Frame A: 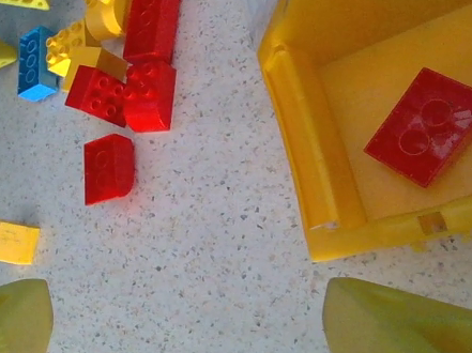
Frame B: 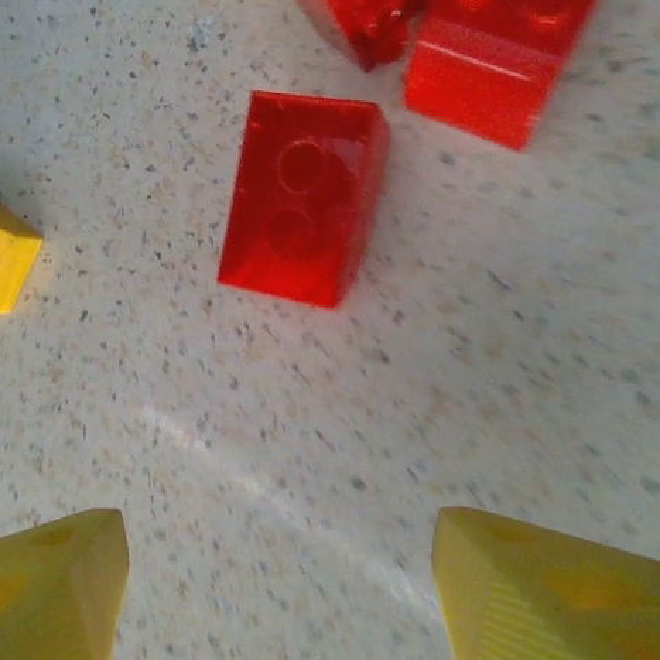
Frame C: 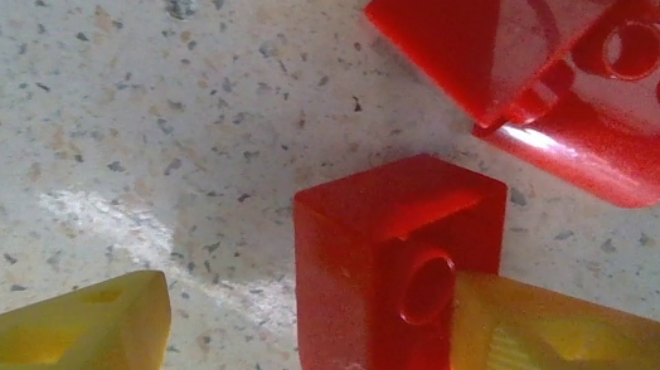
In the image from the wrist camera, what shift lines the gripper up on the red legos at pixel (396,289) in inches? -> right: 0.5 / up: 0.6
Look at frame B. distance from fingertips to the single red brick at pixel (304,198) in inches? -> 3.0
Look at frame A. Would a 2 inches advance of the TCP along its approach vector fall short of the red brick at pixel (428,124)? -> yes
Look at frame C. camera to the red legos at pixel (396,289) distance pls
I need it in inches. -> 3.0
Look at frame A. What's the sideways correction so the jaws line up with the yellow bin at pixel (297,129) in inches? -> right: 2.2
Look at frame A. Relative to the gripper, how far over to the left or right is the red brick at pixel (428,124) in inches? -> right: 4.4
